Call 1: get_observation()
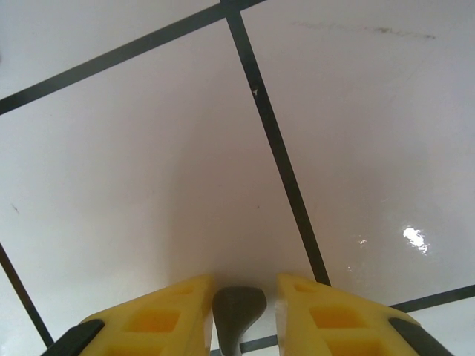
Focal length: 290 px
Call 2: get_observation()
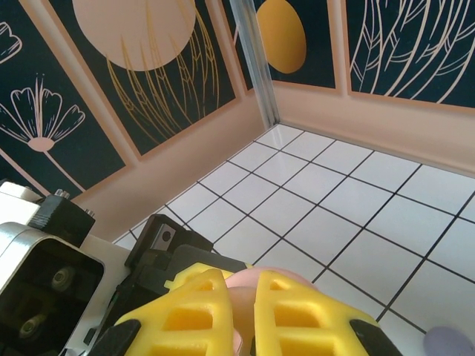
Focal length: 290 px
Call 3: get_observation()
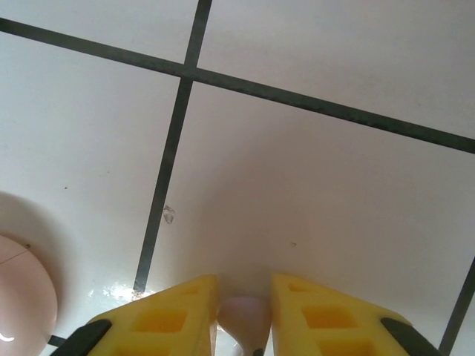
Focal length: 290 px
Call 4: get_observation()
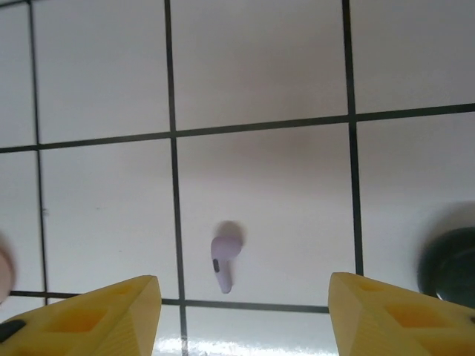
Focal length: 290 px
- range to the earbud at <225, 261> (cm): 16.2
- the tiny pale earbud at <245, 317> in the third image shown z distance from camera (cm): 9.2
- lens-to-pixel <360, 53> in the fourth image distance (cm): 14.9
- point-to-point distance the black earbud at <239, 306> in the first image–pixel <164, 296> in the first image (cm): 2.5
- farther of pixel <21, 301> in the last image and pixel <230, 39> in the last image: pixel <21, 301> in the last image
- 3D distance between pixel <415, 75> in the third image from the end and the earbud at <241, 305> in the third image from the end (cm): 58.2
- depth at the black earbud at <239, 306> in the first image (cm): 8.9
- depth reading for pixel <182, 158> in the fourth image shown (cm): 17.2
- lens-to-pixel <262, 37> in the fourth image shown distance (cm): 16.0
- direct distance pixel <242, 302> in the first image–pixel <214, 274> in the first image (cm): 1.2
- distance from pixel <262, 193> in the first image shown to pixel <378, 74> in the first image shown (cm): 4.4
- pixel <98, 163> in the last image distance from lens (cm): 18.5
